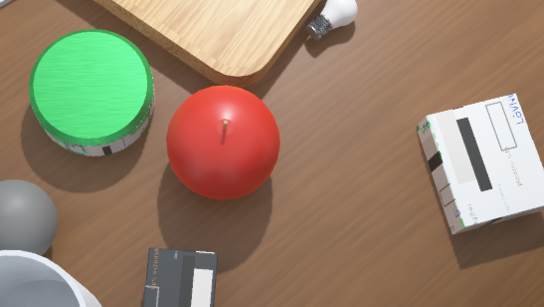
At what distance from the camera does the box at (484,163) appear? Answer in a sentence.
The box at (484,163) is at a depth of 56.9 cm.
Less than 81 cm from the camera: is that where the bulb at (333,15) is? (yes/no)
yes
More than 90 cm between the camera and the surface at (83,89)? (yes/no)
no
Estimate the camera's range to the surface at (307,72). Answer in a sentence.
The surface at (307,72) sits 60.6 cm from the camera.
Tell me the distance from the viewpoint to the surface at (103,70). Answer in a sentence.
The surface at (103,70) is at a depth of 55.5 cm.
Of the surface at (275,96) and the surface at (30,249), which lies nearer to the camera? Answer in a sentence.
Depth-wise, of the surface at (275,96) and the surface at (30,249), the nearer is the surface at (30,249).
